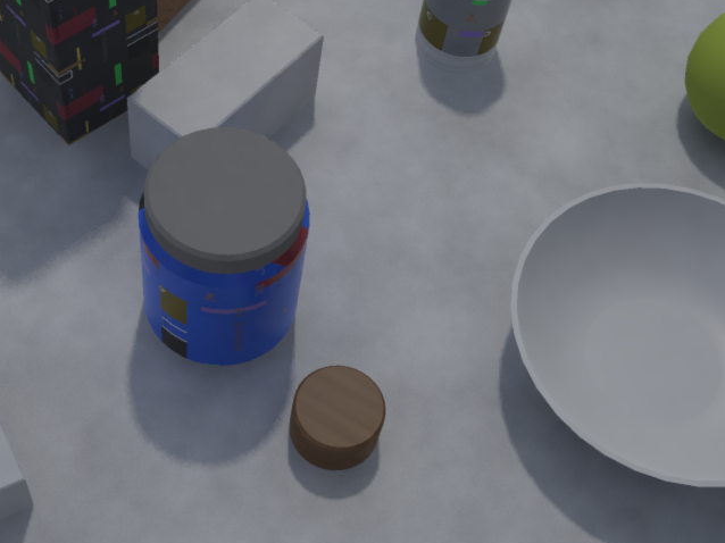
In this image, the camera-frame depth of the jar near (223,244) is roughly 51 centimetres.
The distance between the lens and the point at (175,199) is 52 centimetres.
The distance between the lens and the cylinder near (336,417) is 56 centimetres.
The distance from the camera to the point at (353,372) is 58 centimetres.
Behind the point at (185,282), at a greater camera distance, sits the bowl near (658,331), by 11 centimetres.
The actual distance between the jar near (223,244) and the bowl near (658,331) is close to 25 centimetres.
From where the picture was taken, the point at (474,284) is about 64 centimetres away.
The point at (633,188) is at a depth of 64 centimetres.
